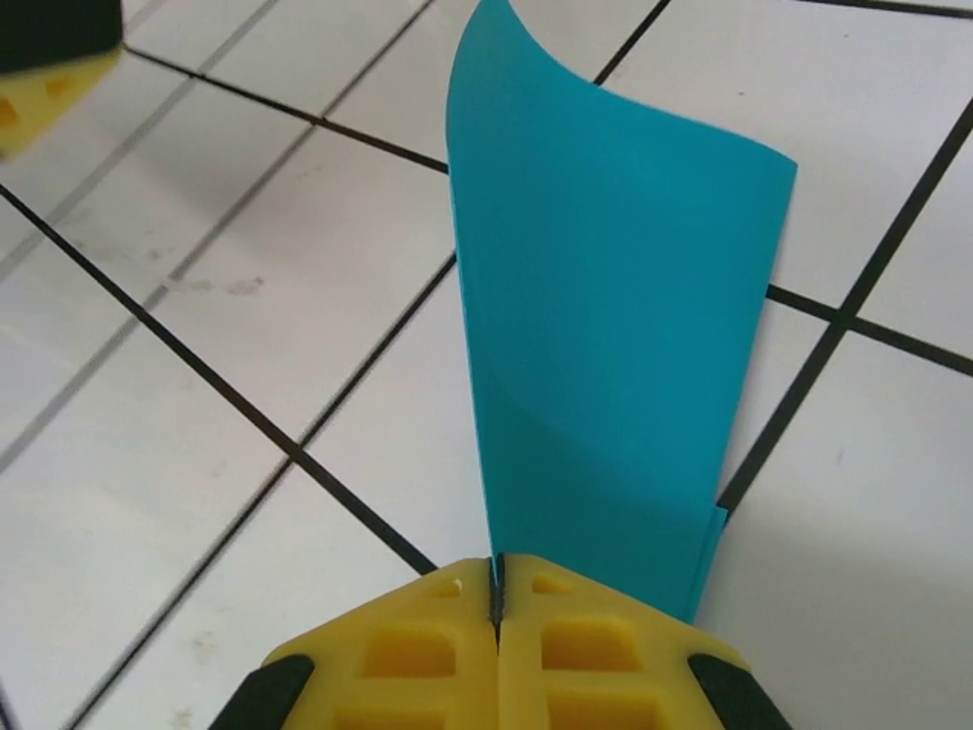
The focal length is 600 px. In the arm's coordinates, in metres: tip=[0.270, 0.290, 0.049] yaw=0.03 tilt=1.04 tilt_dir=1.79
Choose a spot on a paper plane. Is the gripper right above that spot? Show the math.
Paper plane: at (608, 336)
Where the gripper would land: (558, 629)
Error right in the picture: about 0.020 m
Error up in the picture: about 0.063 m
Picture right, in the arm's axes = (cos(yaw), sin(yaw)) = (cos(0.03), sin(0.03)) = (1.000, 0.030)
Picture up, in the arm's axes = (-sin(yaw), cos(yaw)) = (-0.030, 1.000)
Move = error right * picture right + error up * picture up = 0.020 * (1.000, 0.030) + 0.063 * (-0.030, 1.000) = (0.018, 0.064) m
Target = tip + move = (0.270, 0.290) + (0.018, 0.064) = (0.288, 0.354) m
Distance to move = sqrt(0.018^2 + 0.064^2) = 0.066 m
Lined up (within 0.02 m)? 0.066 >= 0.02, so no
